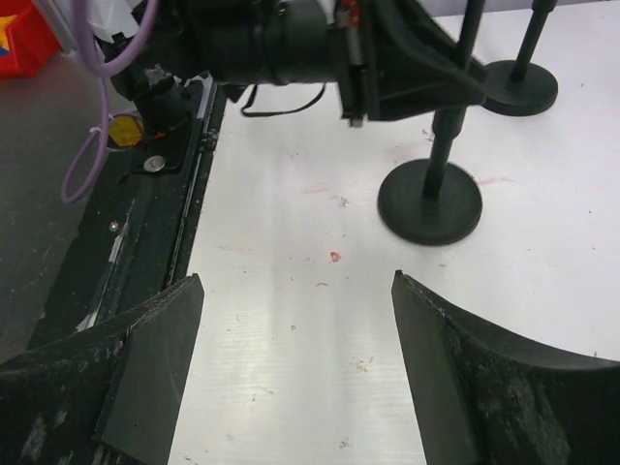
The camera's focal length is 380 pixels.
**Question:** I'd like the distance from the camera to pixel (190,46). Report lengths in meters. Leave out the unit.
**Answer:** 0.294

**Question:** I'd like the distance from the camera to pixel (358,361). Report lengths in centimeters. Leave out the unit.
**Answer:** 33.2

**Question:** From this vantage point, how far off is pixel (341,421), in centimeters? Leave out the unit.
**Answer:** 30.5

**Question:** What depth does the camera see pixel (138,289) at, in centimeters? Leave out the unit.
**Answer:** 39.7

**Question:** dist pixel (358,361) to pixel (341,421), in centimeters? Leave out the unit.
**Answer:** 5.1

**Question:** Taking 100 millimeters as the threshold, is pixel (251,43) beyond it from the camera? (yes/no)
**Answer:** yes

